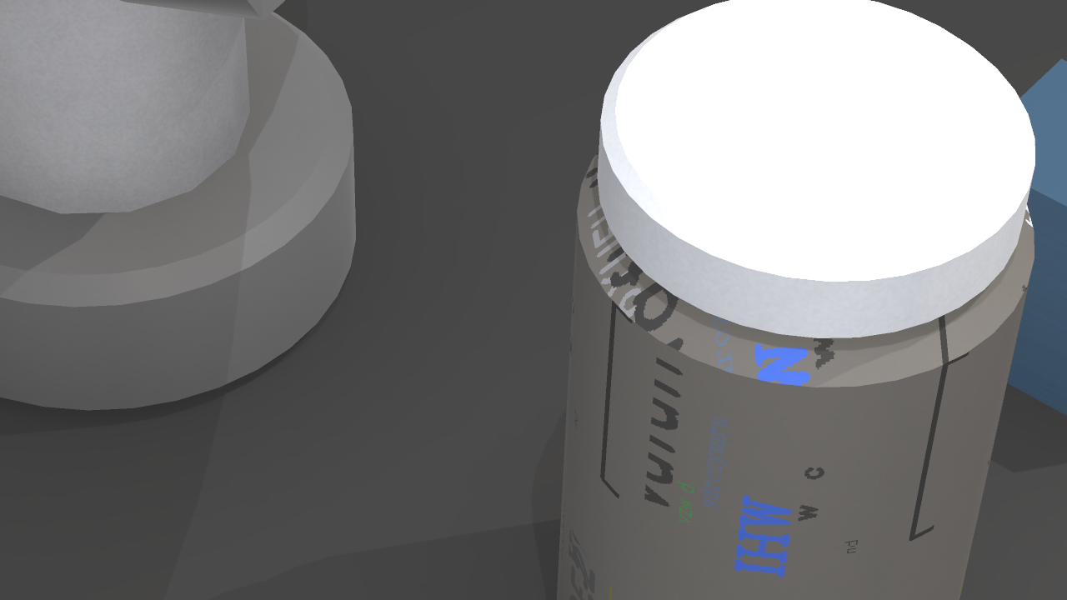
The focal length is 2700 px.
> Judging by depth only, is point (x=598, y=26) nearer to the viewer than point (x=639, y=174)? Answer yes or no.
No.
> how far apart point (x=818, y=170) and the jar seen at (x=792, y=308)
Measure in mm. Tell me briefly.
About 22 millimetres apart.
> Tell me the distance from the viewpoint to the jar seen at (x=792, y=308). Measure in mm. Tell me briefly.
Looks like 369 millimetres.
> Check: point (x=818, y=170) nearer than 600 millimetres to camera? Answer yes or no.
Yes.
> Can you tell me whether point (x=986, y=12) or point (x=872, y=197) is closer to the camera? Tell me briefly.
Point (x=872, y=197) is in front.
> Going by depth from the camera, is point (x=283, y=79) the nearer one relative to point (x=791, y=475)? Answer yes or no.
No.
